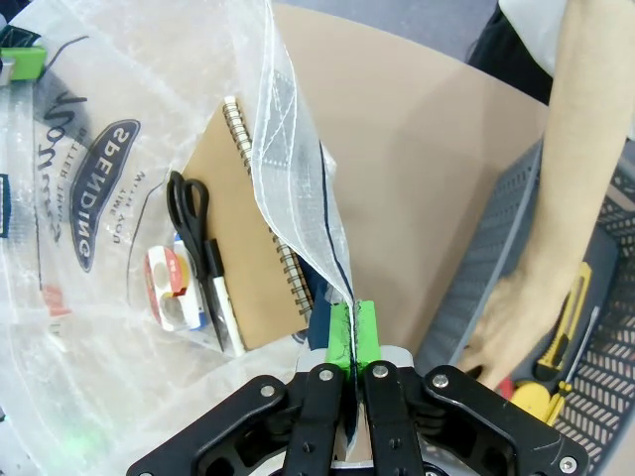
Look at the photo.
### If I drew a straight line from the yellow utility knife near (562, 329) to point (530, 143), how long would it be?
Around 0.231 metres

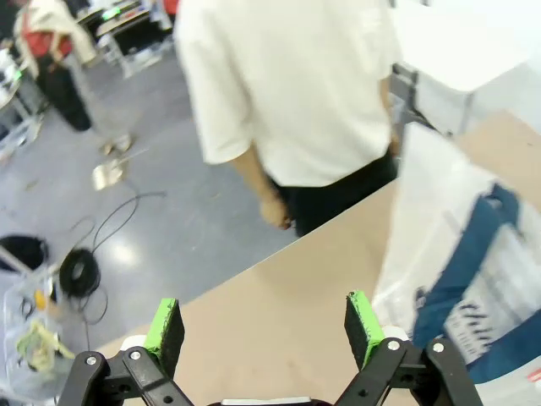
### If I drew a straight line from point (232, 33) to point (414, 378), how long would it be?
Around 0.462 metres

